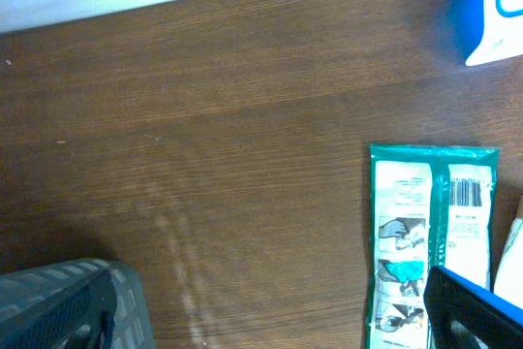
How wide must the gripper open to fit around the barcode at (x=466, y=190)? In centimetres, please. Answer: 3.4
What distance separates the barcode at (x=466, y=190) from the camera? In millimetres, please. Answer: 345
